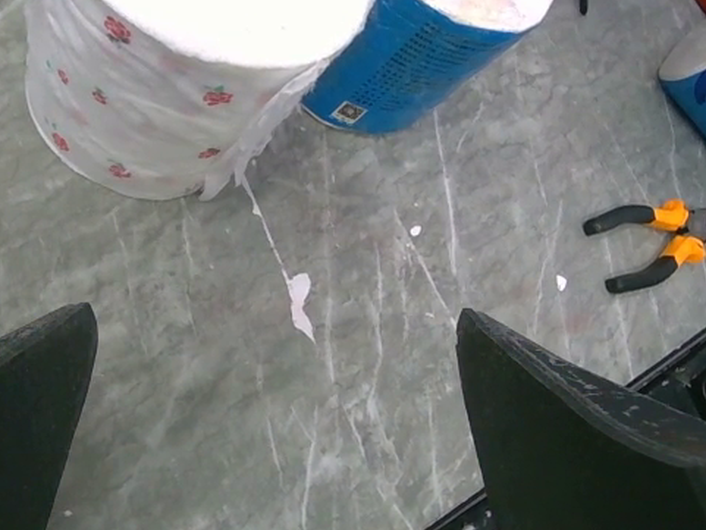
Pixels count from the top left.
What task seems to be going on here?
Unclear, perhaps reaching for a paper roll.
Distance to point 97,361 exceeds distance to point 118,15 by how much, in mm? A rough figure will do. Answer in JSON.
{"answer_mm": 78}
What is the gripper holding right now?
Nothing, it's empty.
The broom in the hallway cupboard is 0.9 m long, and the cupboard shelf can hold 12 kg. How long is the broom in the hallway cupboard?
The broom is 0.9 m long.
What's the spatial distance between point 526,3 and the flowered roll at 178,52, in mm? A rough figure will do. Answer in JSON.
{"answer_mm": 171}
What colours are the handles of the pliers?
The handles are orange and black.
